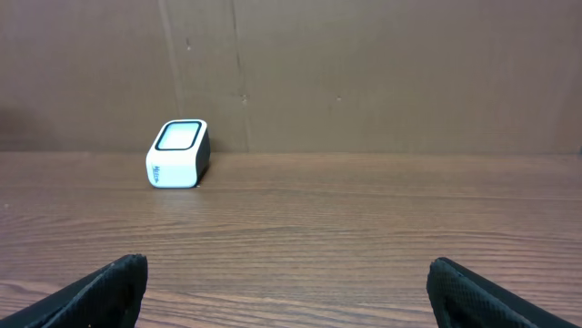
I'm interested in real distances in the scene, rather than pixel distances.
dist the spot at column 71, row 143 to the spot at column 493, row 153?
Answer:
The estimated distance from the spot at column 493, row 153 to the spot at column 71, row 143 is 943 millimeters.
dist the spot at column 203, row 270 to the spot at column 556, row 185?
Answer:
The estimated distance from the spot at column 556, row 185 to the spot at column 203, row 270 is 552 millimeters.
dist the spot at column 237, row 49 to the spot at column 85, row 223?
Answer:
The estimated distance from the spot at column 85, row 223 to the spot at column 237, row 49 is 392 millimeters.
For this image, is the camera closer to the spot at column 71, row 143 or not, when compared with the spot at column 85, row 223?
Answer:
nope
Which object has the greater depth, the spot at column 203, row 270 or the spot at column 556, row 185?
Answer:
For the spot at column 203, row 270 versus the spot at column 556, row 185, the deeper object is the spot at column 556, row 185.
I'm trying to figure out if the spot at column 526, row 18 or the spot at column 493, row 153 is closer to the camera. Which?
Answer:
Weighing the spot at column 526, row 18 against the spot at column 493, row 153 for camera distance, the nearer is the spot at column 526, row 18.
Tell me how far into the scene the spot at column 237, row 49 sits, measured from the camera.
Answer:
Seen from the camera, the spot at column 237, row 49 lies at a depth of 565 millimeters.
